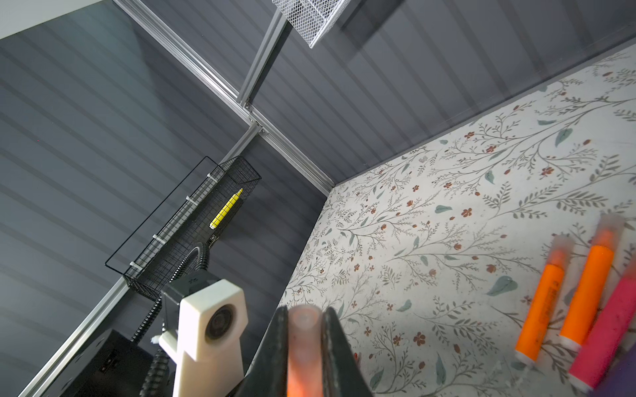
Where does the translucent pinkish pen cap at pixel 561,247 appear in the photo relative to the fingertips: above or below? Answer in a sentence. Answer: In the photo, the translucent pinkish pen cap at pixel 561,247 is above the fingertips.
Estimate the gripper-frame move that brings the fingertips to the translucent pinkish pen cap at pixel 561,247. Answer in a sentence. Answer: The gripper should go 0.28 metres to the right, 0.07 metres down and 0.13 metres forward.
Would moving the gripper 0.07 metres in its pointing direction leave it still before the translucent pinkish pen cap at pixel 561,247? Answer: yes
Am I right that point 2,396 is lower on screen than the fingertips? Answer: Yes.
